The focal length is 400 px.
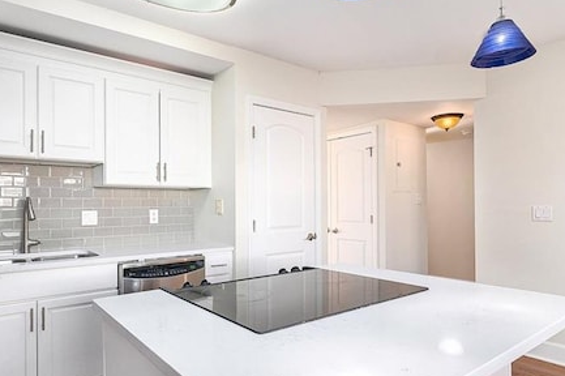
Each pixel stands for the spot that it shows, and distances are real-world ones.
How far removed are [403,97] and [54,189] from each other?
3.05 m

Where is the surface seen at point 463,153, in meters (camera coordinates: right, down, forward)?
(2.69, -0.52, 6.04)

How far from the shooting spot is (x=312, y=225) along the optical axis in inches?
145

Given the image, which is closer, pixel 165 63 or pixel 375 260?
pixel 165 63

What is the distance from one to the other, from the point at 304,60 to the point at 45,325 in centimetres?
273

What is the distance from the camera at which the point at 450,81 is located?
3638 millimetres

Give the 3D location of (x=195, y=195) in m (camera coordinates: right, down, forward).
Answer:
(-0.78, 0.06, 3.47)

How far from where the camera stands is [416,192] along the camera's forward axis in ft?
16.5

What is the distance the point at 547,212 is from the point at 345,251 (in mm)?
2241

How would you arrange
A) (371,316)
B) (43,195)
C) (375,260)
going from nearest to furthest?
1. (371,316)
2. (43,195)
3. (375,260)

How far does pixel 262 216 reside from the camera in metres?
3.29

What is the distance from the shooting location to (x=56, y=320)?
87.4 inches

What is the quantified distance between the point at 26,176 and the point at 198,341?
89.1 inches

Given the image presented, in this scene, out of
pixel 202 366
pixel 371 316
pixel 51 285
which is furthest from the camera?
pixel 51 285

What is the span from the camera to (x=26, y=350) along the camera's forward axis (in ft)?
6.97

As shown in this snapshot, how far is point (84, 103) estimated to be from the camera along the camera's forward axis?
2.60 metres

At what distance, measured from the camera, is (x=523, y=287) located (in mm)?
3335

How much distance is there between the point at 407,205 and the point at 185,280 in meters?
3.17

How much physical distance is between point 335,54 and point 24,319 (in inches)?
113

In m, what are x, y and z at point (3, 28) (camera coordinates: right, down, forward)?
(-1.75, -1.00, 2.37)

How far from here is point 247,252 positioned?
124 inches

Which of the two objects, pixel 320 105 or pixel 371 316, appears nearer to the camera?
pixel 371 316

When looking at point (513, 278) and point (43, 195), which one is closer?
point (43, 195)
